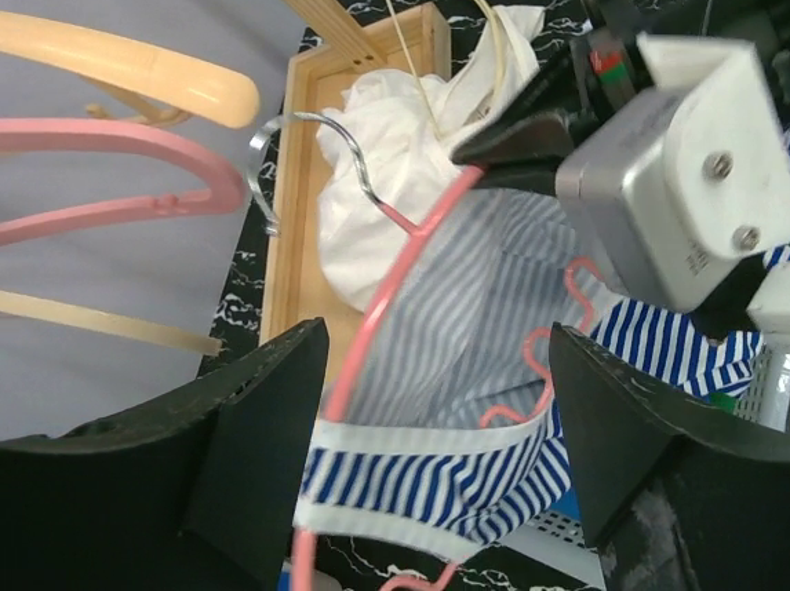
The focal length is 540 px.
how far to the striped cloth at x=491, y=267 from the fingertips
0.140 m.
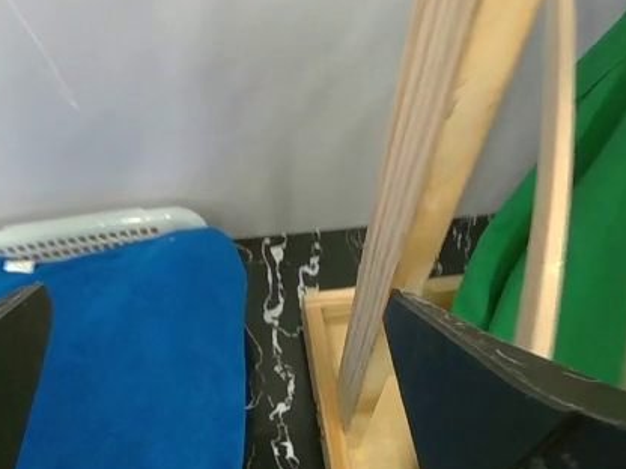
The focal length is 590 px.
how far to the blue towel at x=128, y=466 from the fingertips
0.312 m.
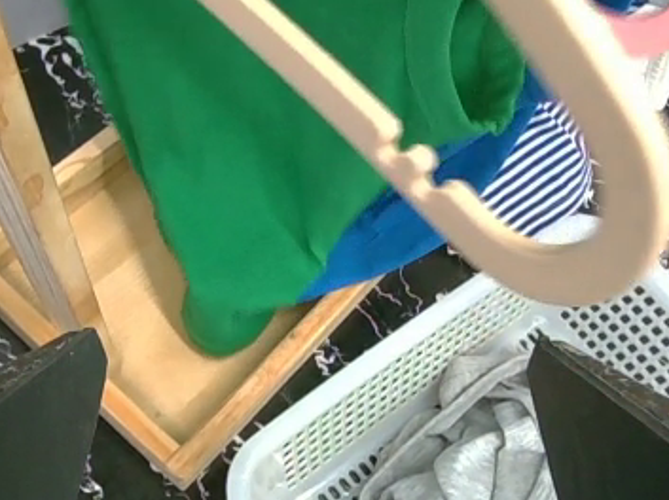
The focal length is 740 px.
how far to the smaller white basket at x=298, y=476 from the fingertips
0.386 m.
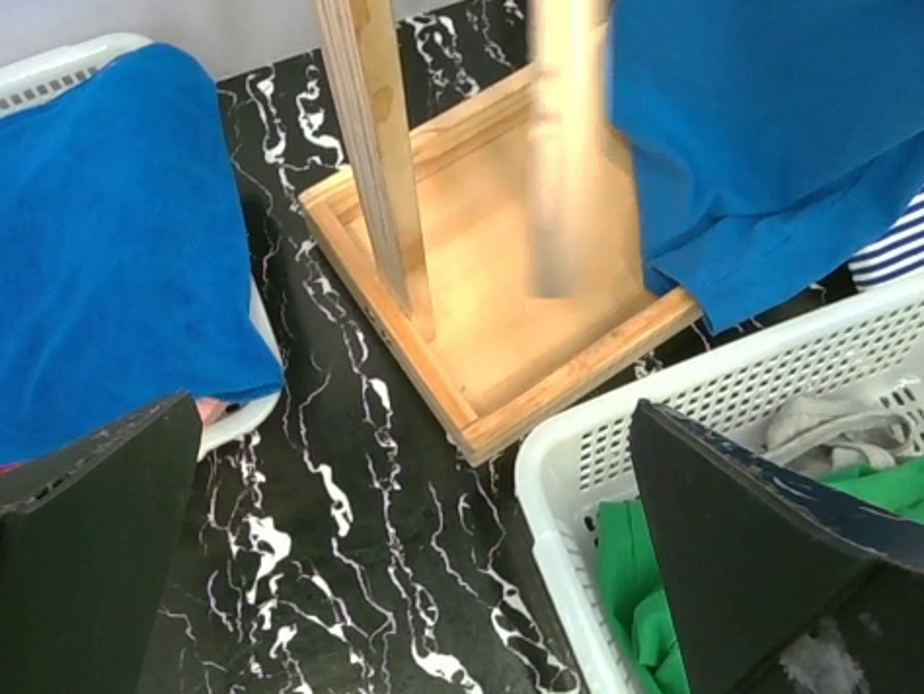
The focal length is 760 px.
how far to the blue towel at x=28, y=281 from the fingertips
0.418 m.
